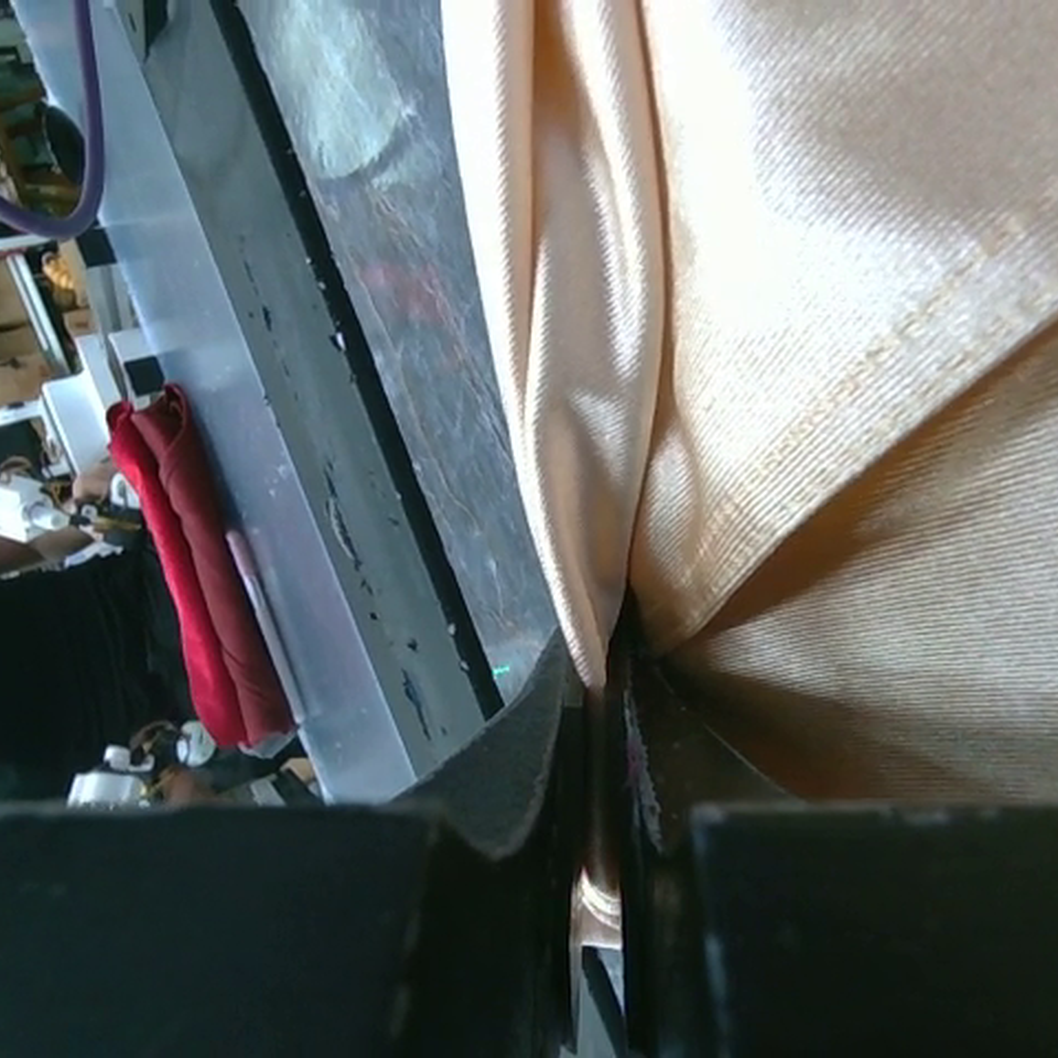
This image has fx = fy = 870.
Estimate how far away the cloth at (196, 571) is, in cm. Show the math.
Physical size ~ 24.2 cm
Opposite edges: (143, 411), (253, 741)
Size in the image = sqrt((253 - 143)**2 + (741 - 411)**2) = 348 px
Distance = focal length * physical size / size in the image = 870 * 24.2 / 348 = 60.5 cm
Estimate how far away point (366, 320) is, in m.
0.223
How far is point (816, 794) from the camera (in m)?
0.080
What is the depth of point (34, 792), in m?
0.902
